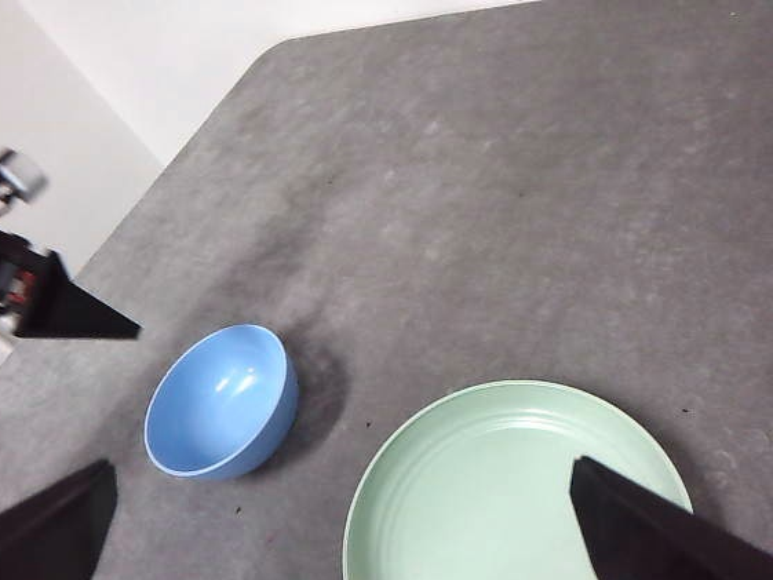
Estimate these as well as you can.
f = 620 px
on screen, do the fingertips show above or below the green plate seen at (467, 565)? The fingertips appear above the green plate seen at (467, 565) in the photo.
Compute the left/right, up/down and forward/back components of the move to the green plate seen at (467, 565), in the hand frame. 7.4 cm to the right, 19.4 cm down and 19.1 cm forward to get there.
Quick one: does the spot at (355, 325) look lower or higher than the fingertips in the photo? In the photo, the spot at (355, 325) appears higher than the fingertips.
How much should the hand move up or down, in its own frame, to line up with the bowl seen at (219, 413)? The TCP, moving up or down in gripper coordinates to center on the bowl seen at (219, 413), needs to go 19.0 cm down.
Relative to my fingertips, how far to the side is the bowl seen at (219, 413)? It's 10.7 cm to the left.
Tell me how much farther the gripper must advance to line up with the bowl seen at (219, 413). 36.9 cm.
